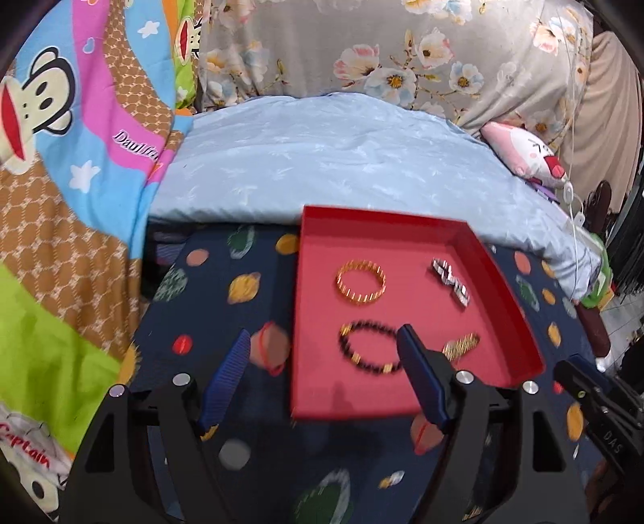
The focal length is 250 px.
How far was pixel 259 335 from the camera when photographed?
0.227 meters

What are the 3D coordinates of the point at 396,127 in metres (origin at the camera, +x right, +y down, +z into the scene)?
(0.262, -0.472, 0.749)

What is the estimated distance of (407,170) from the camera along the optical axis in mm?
468

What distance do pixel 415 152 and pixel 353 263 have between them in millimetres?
452

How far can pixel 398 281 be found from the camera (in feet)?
0.954

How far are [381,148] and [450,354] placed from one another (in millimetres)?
495

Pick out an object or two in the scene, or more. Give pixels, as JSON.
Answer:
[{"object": "beaded bracelet", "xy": [368, 346]}]

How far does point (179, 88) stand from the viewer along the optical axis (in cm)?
56.2

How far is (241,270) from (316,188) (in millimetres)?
169

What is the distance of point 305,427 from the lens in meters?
0.168

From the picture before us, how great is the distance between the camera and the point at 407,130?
0.749m

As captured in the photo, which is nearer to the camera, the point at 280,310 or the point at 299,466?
the point at 299,466

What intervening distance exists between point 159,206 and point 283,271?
221 mm

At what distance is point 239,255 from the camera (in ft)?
0.998

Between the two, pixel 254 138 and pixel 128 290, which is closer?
pixel 128 290

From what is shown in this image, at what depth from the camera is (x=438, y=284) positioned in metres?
0.294

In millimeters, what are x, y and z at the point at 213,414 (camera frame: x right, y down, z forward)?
(-36, 51, 66)

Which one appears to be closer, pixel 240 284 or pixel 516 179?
pixel 240 284
